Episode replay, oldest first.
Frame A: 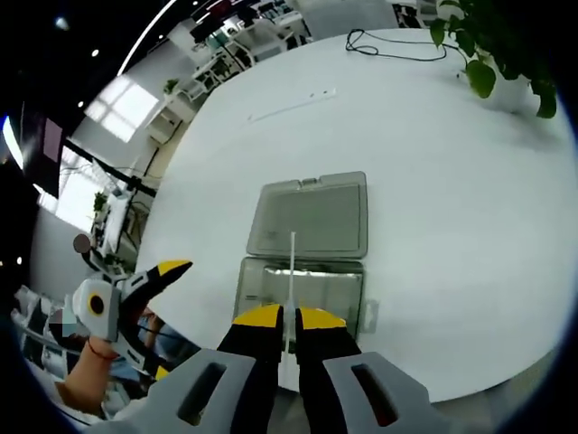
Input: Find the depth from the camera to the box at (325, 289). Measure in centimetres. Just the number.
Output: 23.1
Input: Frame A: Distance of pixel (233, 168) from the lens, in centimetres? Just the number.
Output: 42.5
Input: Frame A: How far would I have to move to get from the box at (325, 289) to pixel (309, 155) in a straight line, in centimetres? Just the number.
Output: 22.5
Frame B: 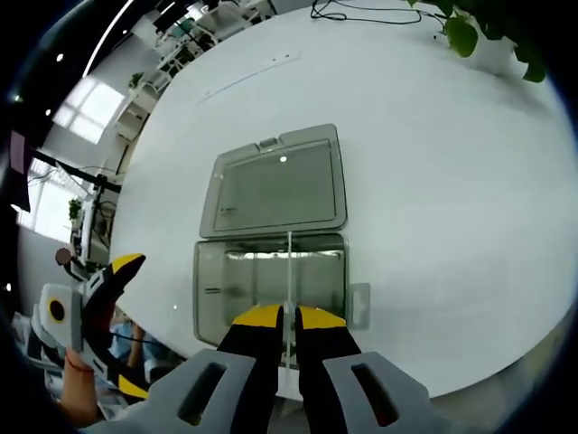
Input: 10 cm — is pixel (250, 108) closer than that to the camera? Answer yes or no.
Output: no
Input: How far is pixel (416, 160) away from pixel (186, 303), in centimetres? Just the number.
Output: 36.0
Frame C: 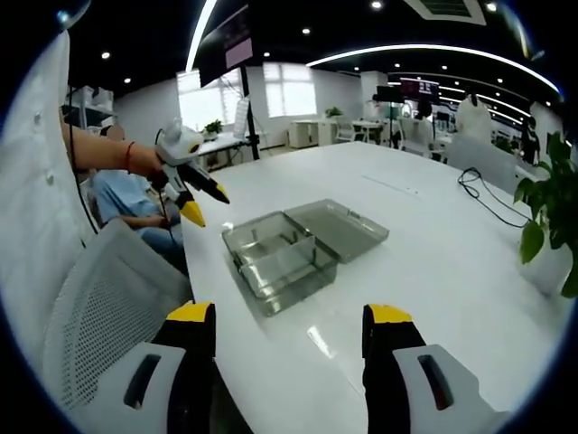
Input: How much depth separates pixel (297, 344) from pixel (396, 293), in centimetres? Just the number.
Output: 3.8
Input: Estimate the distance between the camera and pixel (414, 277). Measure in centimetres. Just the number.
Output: 23.4
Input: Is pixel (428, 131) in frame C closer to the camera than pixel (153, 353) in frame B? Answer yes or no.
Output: no
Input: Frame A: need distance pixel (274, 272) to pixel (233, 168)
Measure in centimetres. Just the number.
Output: 27.3
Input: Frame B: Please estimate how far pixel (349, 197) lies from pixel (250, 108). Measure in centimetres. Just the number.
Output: 24.0
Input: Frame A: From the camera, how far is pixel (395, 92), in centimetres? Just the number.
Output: 28.9
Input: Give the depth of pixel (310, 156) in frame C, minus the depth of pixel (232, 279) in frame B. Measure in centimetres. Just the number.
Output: 66.3
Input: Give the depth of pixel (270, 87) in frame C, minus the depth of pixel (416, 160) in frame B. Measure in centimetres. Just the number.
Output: 417.0
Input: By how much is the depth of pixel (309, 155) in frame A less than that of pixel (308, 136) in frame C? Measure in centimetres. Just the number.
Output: 441.4
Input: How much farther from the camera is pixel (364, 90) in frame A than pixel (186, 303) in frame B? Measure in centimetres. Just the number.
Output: 8.5
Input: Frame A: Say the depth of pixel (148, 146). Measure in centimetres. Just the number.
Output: 358.2
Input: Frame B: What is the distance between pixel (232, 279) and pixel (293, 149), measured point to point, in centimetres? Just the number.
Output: 16.8
